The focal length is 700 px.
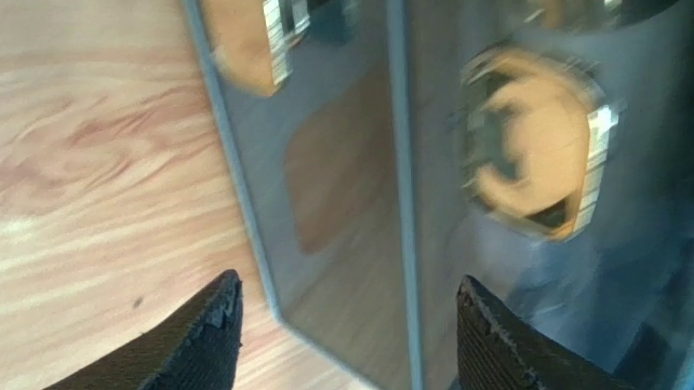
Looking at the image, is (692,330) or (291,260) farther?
(291,260)

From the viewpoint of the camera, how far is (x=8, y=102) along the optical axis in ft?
0.585

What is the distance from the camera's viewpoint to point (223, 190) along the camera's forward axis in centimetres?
25.5

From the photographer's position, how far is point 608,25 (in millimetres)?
125

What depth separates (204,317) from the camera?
0.369ft

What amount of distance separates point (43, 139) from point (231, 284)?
0.088m

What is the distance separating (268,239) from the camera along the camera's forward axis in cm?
26.9

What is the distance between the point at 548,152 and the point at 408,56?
1.80 inches

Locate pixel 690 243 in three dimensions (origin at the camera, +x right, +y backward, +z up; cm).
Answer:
(6.7, -13.7, -1.0)

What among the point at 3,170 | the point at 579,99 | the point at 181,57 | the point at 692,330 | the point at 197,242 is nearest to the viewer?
the point at 579,99

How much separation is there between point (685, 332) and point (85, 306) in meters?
0.174

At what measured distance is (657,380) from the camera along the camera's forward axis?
0.533ft

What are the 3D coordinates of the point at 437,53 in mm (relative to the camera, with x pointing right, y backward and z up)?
(20, -153, 31)

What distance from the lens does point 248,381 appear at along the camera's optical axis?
31.8 centimetres

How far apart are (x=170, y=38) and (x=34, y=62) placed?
1.68 inches

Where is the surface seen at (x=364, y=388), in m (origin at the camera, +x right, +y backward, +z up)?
(0.011, -0.424, -0.117)

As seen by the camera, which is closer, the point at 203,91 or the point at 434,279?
the point at 434,279

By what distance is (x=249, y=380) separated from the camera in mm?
318

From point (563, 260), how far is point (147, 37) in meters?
0.131

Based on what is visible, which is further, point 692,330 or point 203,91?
point 203,91

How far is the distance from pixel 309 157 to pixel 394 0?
72mm

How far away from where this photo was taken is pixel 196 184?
242 mm

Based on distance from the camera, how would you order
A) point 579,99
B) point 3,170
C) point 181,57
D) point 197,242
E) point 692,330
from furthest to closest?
point 197,242
point 181,57
point 3,170
point 692,330
point 579,99
